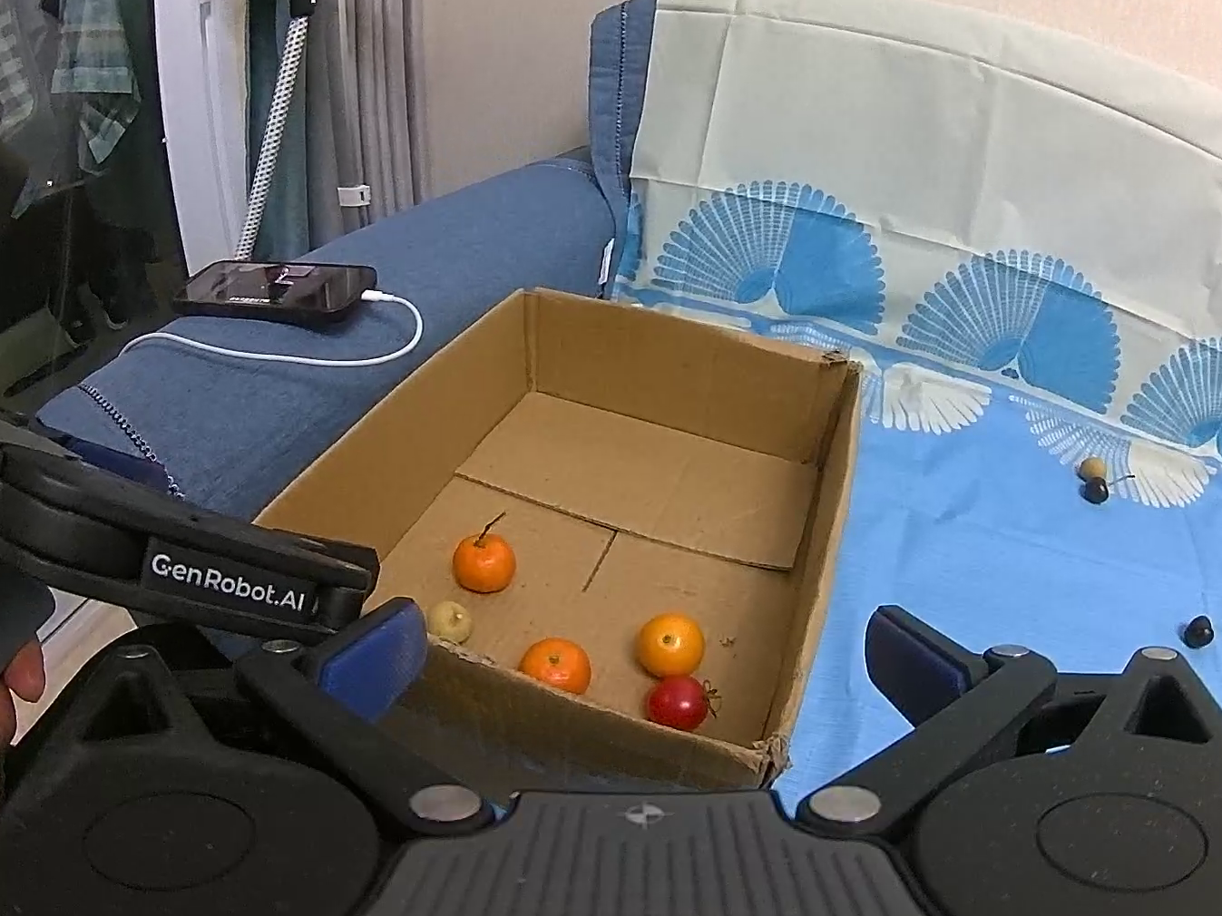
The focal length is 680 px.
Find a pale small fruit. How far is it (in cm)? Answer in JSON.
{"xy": [452, 619], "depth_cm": 37.4}
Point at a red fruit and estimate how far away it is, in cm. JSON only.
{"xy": [678, 701], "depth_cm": 33.7}
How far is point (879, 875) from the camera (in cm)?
4.6
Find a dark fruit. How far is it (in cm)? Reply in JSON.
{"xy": [1196, 632], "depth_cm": 41.3}
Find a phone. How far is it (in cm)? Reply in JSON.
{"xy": [277, 286], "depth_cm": 44.0}
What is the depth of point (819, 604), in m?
0.30
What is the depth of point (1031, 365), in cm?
68.7
